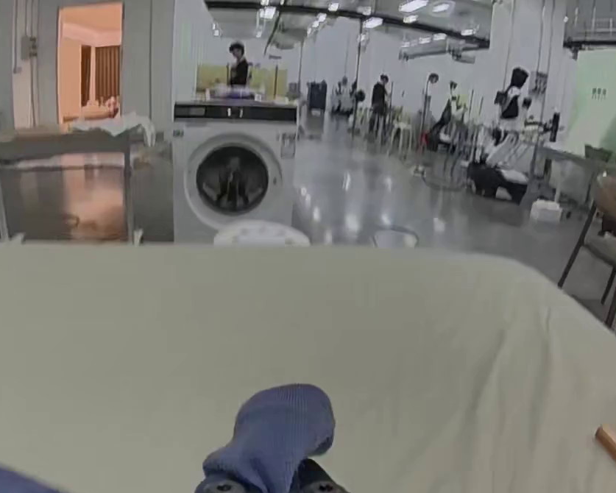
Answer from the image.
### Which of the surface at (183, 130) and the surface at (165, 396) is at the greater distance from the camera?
The surface at (183, 130).

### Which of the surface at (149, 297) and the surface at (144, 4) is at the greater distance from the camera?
The surface at (144, 4).

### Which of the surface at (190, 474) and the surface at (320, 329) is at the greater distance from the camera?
The surface at (320, 329).

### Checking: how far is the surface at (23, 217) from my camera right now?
Approx. 273 cm.

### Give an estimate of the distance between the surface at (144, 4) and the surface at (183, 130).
Approx. 541 cm.

